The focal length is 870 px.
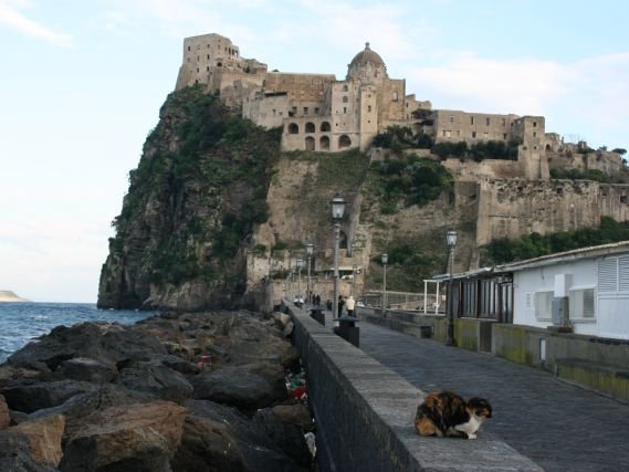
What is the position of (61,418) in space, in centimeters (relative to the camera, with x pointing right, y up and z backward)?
(-236, -170, -810)

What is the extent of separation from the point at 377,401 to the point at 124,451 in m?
2.45

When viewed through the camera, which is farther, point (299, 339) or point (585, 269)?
point (299, 339)

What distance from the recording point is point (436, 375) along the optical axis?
587 inches

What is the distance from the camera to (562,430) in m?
8.74

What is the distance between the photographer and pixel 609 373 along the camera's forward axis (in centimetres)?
1134

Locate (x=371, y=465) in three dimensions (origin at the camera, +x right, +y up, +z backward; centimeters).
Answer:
(41, -164, -622)

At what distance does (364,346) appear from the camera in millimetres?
22664

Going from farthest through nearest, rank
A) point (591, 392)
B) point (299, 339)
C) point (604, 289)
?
1. point (299, 339)
2. point (604, 289)
3. point (591, 392)

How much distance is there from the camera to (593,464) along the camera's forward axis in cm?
696

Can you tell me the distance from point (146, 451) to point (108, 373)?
6.59 metres

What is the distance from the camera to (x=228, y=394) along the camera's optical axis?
13558mm

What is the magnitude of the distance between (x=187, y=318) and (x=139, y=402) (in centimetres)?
3850

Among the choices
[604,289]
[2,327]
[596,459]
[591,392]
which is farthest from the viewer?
[2,327]

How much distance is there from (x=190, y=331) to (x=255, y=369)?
62.5 ft

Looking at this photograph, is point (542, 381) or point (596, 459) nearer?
point (596, 459)

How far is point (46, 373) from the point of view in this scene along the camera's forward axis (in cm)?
1413

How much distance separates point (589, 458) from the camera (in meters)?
7.25

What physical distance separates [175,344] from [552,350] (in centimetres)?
1116

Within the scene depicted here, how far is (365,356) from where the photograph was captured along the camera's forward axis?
438 inches

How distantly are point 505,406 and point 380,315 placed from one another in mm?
32389

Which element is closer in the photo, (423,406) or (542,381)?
(423,406)

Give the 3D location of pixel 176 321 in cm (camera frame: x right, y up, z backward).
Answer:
(-679, -418, -4271)
